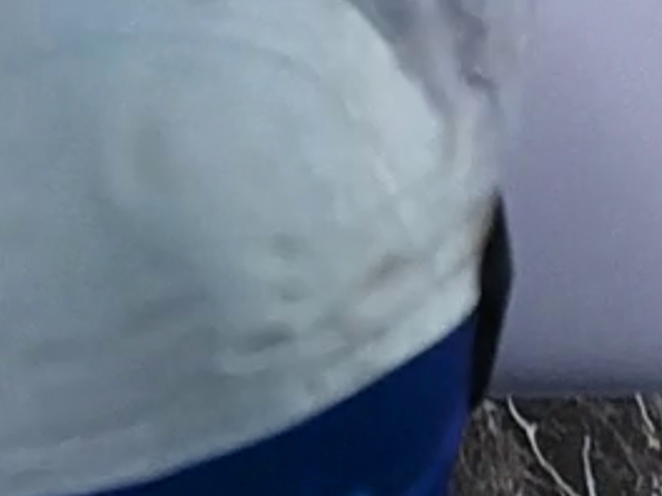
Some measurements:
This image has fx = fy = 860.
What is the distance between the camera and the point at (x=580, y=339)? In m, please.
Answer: Depth: 0.717 m.
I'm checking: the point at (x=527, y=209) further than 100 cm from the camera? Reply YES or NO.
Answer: NO
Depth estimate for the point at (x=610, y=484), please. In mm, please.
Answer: The depth is 591 mm.
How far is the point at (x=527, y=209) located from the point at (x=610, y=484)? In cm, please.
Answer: 21.6 cm
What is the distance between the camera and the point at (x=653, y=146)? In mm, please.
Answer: Close to 637 mm.
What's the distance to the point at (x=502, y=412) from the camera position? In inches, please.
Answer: It's 25.7 in away.
